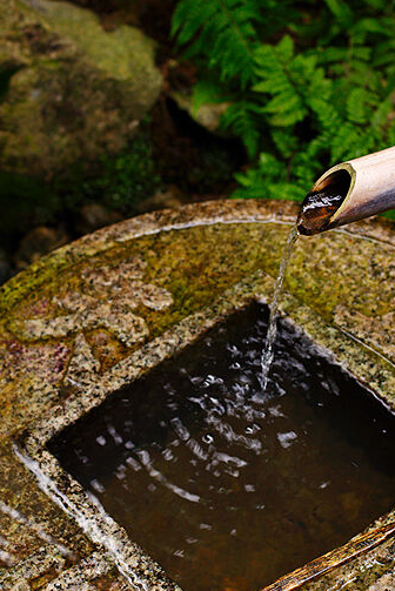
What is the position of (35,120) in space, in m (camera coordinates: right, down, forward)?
(-0.77, -0.84, 4.26)

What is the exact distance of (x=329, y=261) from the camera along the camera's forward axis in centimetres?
313

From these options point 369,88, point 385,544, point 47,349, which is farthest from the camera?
point 369,88

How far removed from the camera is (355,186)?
6.91ft

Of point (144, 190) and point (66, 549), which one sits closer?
point (66, 549)

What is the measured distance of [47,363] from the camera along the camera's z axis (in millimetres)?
2844

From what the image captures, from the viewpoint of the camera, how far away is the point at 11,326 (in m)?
2.95

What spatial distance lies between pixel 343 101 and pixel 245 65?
0.49m

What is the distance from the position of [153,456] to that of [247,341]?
0.51 meters

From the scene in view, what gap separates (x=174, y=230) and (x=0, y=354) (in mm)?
777

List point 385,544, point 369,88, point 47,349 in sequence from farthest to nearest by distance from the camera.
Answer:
point 369,88
point 47,349
point 385,544

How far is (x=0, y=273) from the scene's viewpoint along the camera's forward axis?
4433 mm

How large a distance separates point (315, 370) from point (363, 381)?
0.20 m

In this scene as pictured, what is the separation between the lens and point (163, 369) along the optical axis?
286 cm

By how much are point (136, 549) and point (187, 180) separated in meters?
2.55

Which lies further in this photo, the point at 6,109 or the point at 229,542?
the point at 6,109

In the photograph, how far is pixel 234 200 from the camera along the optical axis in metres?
3.30

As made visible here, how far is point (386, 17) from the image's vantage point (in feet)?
14.6

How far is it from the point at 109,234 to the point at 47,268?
261mm

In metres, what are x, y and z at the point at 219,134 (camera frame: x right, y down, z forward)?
(0.11, -0.81, 4.44)

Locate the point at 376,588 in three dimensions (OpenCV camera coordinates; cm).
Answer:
(47, 76, 232)

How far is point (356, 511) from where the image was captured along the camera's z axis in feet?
8.70
